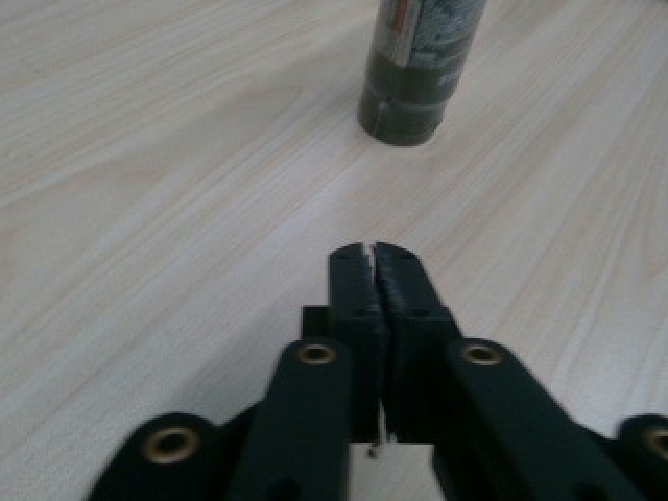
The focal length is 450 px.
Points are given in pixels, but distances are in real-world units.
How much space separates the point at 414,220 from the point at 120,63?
6.12 inches

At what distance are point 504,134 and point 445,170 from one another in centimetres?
4.2

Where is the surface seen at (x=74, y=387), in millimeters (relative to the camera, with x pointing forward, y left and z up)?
(130, 76, -40)

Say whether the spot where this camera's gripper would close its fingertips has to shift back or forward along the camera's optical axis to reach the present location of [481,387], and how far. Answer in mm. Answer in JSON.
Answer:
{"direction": "back", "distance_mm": 51}

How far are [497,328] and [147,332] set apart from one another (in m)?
0.117

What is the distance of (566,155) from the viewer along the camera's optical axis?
21.1 centimetres

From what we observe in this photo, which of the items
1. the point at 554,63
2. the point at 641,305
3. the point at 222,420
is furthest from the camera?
the point at 554,63

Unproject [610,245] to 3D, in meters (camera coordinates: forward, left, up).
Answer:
(0.184, -0.112, 0.002)

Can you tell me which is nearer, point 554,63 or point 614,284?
point 614,284

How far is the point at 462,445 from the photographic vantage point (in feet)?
0.220

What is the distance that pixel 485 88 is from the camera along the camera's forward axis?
233mm

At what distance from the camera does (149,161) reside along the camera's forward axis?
180 mm

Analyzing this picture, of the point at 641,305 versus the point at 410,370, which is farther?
the point at 641,305

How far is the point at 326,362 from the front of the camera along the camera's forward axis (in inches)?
2.76

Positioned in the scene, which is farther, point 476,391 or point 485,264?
point 485,264

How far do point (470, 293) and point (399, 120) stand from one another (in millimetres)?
79

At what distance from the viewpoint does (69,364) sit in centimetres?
13.4

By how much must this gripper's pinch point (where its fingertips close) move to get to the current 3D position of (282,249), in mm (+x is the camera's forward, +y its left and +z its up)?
(51, 27, 8)

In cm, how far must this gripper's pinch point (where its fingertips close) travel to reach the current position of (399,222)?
6.9

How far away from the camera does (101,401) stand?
0.424ft

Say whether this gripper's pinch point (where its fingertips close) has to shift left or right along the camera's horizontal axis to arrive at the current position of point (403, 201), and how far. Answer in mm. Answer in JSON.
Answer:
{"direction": "right", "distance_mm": 20}

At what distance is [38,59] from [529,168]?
0.229 metres

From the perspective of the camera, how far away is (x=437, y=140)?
8.13 inches

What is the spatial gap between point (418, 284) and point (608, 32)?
283 millimetres

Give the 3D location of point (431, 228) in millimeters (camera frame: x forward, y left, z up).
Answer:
(178, -38, 9)

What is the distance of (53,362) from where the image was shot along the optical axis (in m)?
0.133

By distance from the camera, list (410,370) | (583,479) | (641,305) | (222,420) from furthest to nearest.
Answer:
(641,305) > (222,420) > (410,370) > (583,479)
